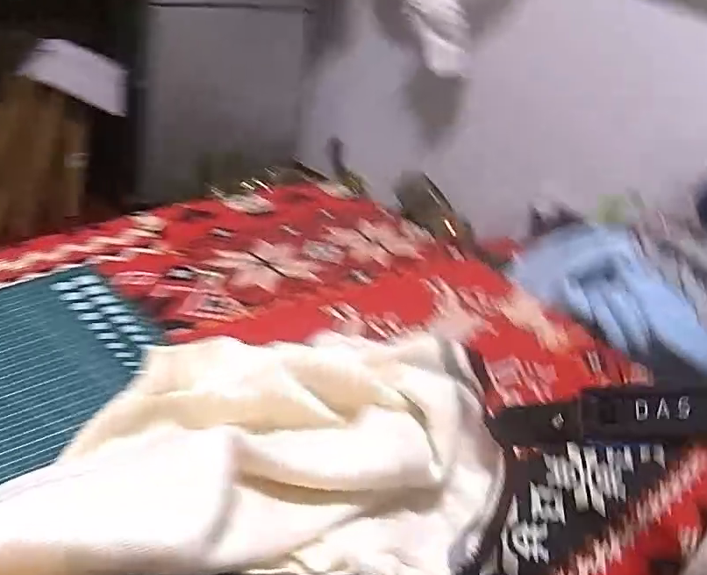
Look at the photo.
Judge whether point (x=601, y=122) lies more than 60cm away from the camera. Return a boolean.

True

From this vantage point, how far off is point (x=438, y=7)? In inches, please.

57.4in

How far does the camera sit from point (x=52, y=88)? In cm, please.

151.8cm

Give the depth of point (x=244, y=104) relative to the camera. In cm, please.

185.9cm

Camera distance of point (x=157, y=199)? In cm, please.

180.6cm

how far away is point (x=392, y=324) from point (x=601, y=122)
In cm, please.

108.6cm

